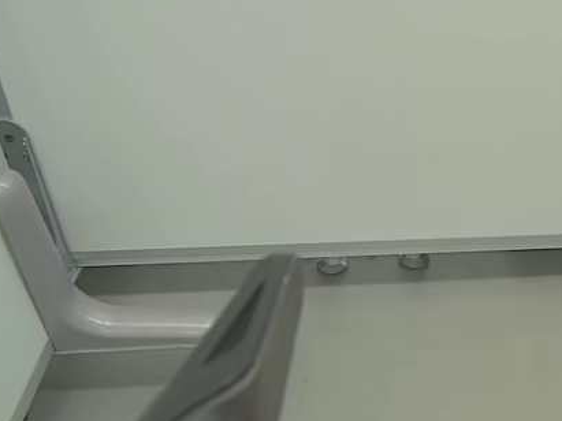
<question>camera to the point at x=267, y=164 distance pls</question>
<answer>The point at x=267, y=164 is at a depth of 70.9 centimetres.</answer>
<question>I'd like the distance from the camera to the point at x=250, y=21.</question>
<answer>The distance between the lens and the point at x=250, y=21 is 62.6 centimetres.</answer>
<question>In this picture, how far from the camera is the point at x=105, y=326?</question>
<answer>The distance between the lens and the point at x=105, y=326 is 65.7 centimetres.</answer>
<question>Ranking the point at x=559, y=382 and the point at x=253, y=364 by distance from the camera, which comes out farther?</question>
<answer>Measured from the camera, the farther of the point at x=559, y=382 and the point at x=253, y=364 is the point at x=559, y=382.</answer>
